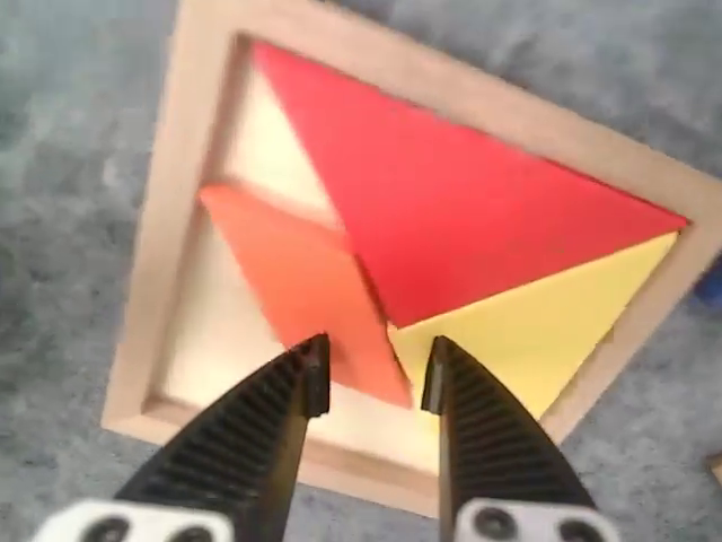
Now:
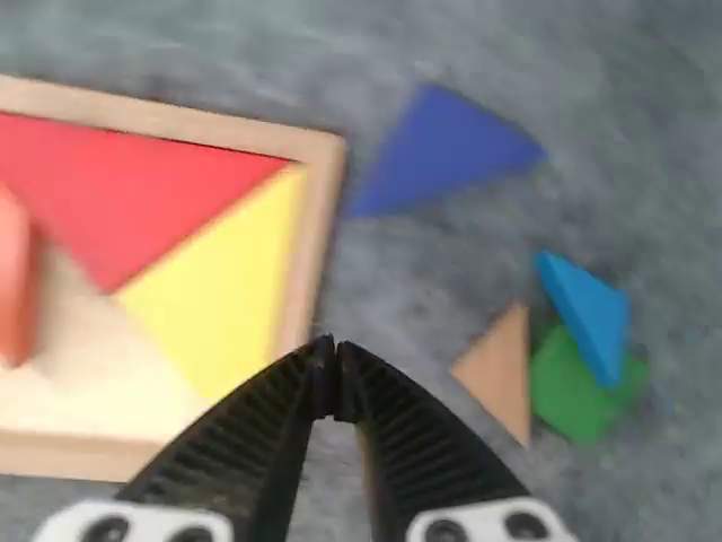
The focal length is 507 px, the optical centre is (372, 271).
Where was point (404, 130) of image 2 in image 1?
out of view
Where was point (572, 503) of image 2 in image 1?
out of view
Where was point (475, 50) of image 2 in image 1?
out of view
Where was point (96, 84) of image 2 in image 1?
[454, 38]
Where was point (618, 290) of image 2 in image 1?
out of view
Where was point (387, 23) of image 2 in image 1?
out of view
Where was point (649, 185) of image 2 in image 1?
out of view
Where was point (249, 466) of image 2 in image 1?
on the gripper
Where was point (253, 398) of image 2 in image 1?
on the gripper
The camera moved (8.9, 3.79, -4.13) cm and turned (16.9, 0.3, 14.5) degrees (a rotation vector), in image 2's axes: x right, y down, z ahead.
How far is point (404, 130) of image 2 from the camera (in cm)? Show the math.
Match in image 1: out of view, so can't triangulate
Estimated depth ~ 15.1 cm
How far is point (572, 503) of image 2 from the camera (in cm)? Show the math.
Match in image 1: out of view, so can't triangulate
Estimated depth ~ 19.0 cm
